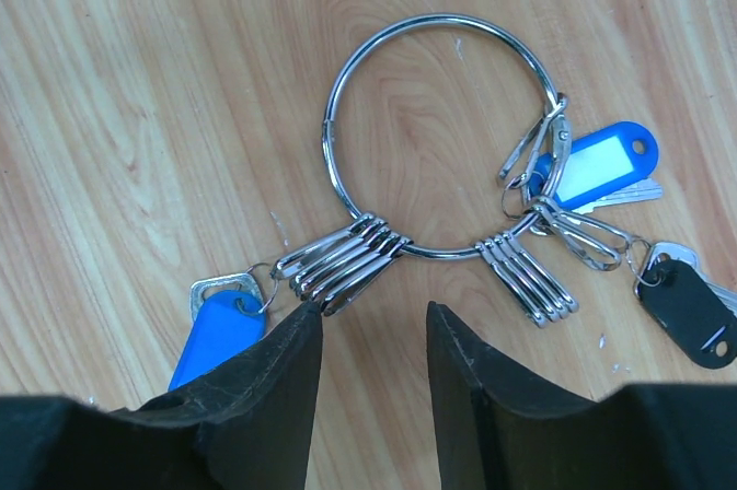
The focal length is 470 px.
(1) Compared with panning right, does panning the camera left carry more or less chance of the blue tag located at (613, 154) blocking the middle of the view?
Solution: less
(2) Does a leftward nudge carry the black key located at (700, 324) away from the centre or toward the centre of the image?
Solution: toward the centre
